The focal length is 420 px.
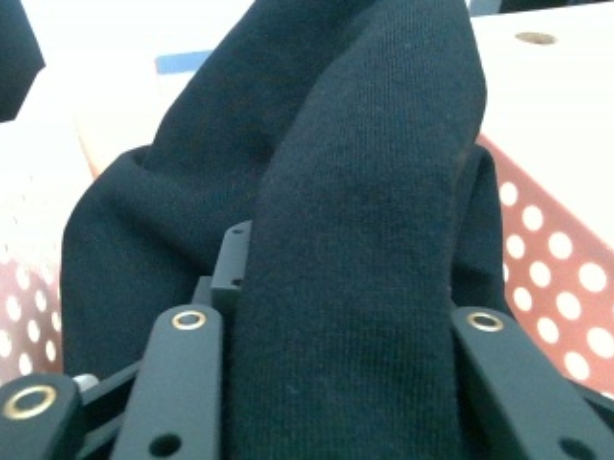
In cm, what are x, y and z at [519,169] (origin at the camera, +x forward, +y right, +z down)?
(17.0, 8.3, -2.4)

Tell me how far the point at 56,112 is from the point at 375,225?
0.23 metres

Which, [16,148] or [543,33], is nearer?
[16,148]

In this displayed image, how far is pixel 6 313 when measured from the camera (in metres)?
0.14

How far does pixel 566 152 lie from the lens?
327 millimetres

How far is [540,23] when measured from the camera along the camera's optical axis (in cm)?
53.3

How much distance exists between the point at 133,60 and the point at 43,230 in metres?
0.12

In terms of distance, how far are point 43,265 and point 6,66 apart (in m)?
1.29

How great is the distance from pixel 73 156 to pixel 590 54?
51.6 centimetres

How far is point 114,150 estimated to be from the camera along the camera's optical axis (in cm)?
27.3

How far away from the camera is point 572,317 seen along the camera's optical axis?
155 millimetres

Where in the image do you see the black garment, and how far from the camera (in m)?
[350, 238], 0.070 m

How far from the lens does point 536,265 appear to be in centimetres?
16.8

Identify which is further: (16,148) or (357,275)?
(16,148)

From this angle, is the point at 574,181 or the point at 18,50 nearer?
the point at 574,181

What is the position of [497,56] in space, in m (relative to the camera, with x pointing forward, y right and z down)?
(0.463, 0.205, -0.188)

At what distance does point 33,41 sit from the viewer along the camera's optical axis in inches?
43.76

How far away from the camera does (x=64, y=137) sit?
0.23m
